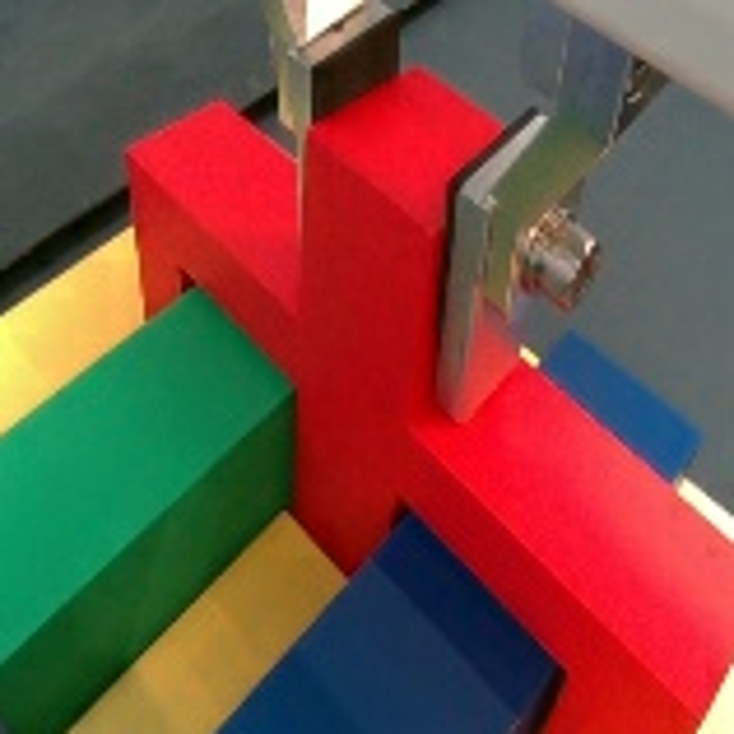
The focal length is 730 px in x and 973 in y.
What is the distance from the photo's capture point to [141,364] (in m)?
0.169

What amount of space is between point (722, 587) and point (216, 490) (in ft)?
0.332

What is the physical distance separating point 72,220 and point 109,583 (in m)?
0.205

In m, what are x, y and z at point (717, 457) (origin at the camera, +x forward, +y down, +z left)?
(0.268, 0.025, -0.130)

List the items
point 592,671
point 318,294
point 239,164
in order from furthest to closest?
point 239,164 > point 318,294 > point 592,671

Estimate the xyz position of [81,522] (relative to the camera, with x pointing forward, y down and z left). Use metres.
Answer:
(0.145, 0.024, 0.058)

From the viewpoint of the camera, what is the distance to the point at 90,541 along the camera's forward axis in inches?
5.62

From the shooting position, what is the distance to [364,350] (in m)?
0.143

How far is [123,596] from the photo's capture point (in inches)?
5.82

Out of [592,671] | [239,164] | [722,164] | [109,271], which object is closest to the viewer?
[592,671]

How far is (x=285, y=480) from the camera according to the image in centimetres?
17.9

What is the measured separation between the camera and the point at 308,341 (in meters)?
0.156

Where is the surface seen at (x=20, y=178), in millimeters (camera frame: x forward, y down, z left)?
(302, -58, 143)

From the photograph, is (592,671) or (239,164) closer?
(592,671)

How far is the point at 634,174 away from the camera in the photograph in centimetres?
36.6

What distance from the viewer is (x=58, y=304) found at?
0.218 m

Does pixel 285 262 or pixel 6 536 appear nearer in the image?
pixel 6 536

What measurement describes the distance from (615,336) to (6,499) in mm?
237

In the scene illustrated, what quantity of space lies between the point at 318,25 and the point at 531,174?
45 mm

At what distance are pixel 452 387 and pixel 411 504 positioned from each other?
0.080 ft

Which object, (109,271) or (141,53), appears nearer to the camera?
(109,271)

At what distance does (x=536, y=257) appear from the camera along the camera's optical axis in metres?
0.115

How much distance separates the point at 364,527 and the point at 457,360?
0.049 meters
